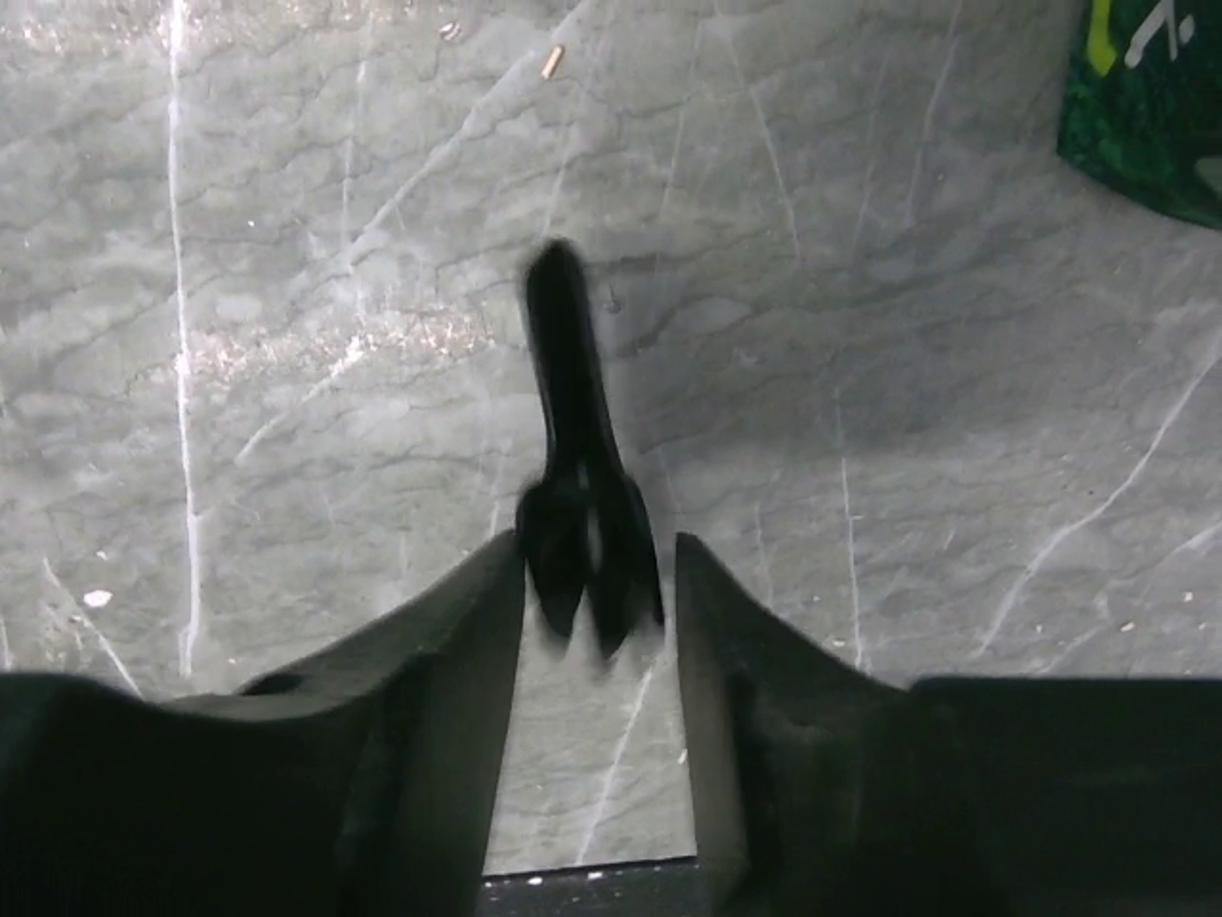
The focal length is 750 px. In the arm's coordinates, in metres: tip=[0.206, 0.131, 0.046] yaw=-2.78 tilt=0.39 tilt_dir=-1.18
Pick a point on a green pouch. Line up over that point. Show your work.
Green pouch: at (1142, 96)
Going straight down, the gripper lands at: (601, 511)
Error right in the picture ~ 0.092 m
Error up in the picture ~ 0.080 m
Picture right, in the arm's axes = (cos(yaw), sin(yaw)) = (cos(-2.78), sin(-2.78)) = (-0.935, -0.354)
Picture up, in the arm's axes = (-sin(yaw), cos(yaw)) = (0.354, -0.935)
Move = error right * picture right + error up * picture up = 0.092 * (-0.935, -0.354) + 0.080 * (0.354, -0.935) = (-0.058, -0.107) m
Goal = tip + move = (0.206, 0.131) + (-0.058, -0.107) = (0.148, 0.024) m
Length of the move = sqrt((-0.058)**2 + (-0.107)**2) = 0.122 m
Already lined up (within 0.02 m)? 0.122 >= 0.02, so no
